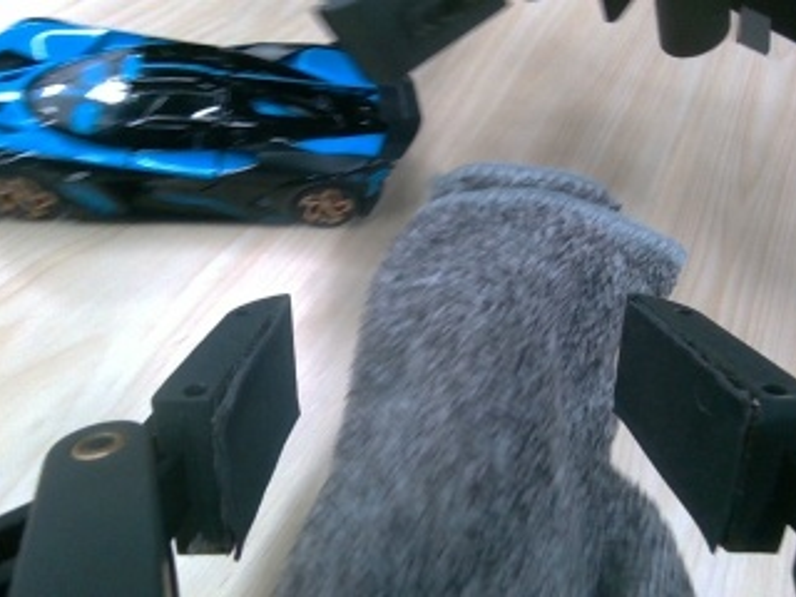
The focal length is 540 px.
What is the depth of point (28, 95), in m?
0.162
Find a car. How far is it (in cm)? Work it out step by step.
Position in the image: (88, 123)
Edges: (165, 216), (169, 40)
Span in the image = √((169 - 165)² + (216 - 40)²) = 176 px
Real span ≈ 5.7 cm
Distance = focal length × real span / span in the image = 540 × 5.7 / 176 = 17.5 cm
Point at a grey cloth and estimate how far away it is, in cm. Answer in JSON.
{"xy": [476, 503], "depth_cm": 13.0}
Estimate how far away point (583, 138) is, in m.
0.248
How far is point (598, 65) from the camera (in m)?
0.282
